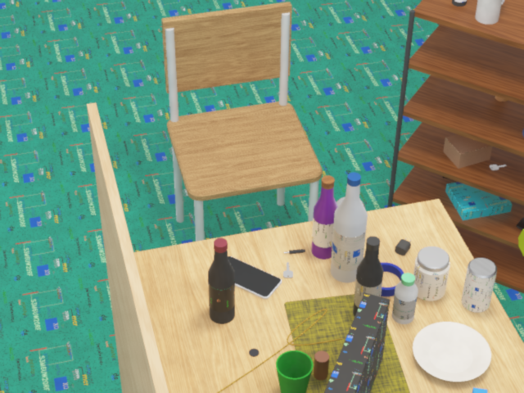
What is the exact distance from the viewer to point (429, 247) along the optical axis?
2509mm

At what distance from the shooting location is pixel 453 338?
8.005 feet

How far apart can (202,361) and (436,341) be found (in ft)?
1.742

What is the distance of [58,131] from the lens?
4320 mm

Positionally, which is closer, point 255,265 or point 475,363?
point 475,363

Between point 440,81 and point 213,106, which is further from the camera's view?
point 213,106

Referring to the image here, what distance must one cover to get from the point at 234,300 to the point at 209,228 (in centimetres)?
145.2

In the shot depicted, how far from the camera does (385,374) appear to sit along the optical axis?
93.12 inches

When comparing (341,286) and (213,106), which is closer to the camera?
(341,286)

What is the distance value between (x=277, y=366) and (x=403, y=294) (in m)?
0.352

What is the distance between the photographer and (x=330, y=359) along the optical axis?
2.395m

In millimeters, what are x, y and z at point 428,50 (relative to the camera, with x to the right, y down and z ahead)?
(528, -463, 3412)

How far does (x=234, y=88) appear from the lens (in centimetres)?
455.4

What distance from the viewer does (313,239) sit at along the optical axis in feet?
8.568

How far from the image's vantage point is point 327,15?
4989 mm

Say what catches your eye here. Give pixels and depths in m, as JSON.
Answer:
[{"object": "cylinder", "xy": [321, 365], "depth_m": 2.318}, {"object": "cup", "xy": [294, 371], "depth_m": 2.330}]

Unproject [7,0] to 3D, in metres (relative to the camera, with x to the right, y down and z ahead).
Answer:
(-1.198, -0.924, 5.069)

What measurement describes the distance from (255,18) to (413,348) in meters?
1.434
